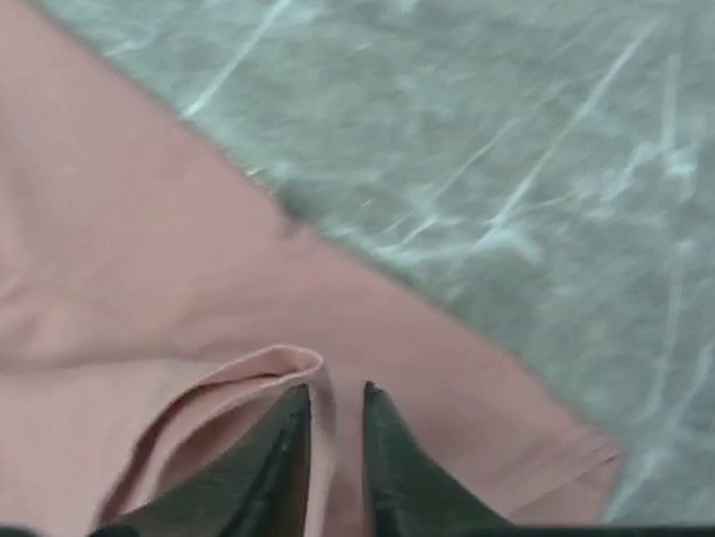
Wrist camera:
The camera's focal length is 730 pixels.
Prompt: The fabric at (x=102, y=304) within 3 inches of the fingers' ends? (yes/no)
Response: No

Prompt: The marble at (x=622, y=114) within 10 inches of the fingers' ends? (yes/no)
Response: Yes

